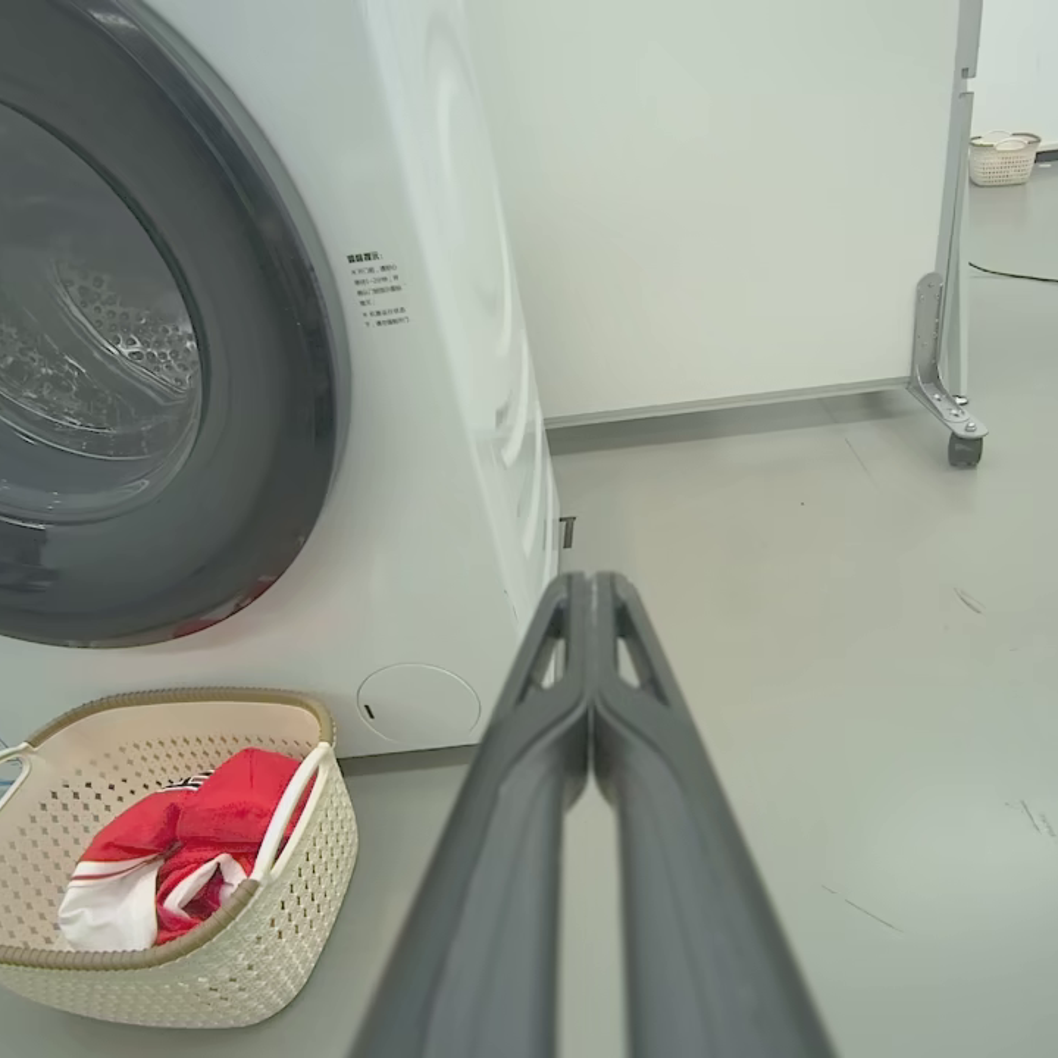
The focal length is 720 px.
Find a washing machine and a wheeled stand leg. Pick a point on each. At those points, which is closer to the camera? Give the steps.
Washing machine: pixel (69, 276), depth ≈ 47.9 cm
Wheeled stand leg: pixel (925, 365), depth ≈ 112.1 cm
Comparison: 47.9 < 112.1
Closer: washing machine
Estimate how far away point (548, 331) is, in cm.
109.9
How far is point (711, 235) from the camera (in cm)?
100.3
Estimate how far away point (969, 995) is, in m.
0.484
